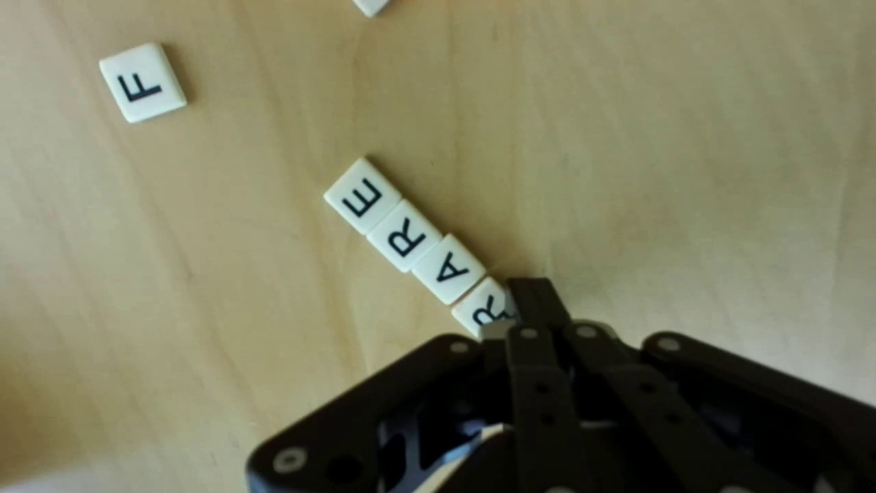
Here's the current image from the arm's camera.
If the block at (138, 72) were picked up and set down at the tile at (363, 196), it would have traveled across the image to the right.
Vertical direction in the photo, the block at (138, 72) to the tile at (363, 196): down.
